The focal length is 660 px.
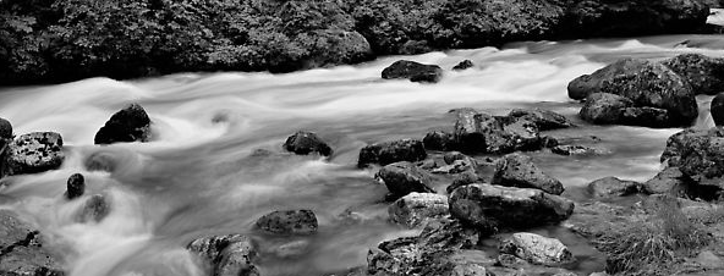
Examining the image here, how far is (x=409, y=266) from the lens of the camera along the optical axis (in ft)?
13.9

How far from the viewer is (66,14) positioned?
12.4 meters

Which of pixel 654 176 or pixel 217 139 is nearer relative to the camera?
pixel 654 176

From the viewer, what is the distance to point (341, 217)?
5.60 metres

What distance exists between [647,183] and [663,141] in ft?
6.11

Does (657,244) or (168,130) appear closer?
(657,244)

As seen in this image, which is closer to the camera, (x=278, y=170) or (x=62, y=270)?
(x=62, y=270)

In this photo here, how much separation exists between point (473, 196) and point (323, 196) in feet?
6.52

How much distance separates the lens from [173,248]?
17.8ft

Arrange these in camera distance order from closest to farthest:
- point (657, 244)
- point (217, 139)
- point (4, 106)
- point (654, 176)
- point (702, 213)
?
point (657, 244)
point (702, 213)
point (654, 176)
point (217, 139)
point (4, 106)

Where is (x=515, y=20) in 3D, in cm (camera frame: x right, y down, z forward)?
(355, -274, 1499)

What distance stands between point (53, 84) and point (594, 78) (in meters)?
8.93

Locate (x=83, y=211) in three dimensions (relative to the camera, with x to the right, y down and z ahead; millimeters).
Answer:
(-2486, 671, 6299)

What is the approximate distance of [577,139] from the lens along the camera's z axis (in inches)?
287

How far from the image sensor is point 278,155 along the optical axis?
763 cm

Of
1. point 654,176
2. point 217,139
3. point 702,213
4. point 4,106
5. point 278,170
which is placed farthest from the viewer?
point 4,106

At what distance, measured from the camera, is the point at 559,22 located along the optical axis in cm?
1526

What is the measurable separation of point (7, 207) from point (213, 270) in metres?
2.80

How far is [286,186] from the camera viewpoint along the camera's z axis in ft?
21.9

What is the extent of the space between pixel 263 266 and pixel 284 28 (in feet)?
30.3

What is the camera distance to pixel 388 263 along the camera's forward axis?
4352 millimetres

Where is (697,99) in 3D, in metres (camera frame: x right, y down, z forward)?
(4.53, -0.53, 8.44)

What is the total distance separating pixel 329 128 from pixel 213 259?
391 centimetres
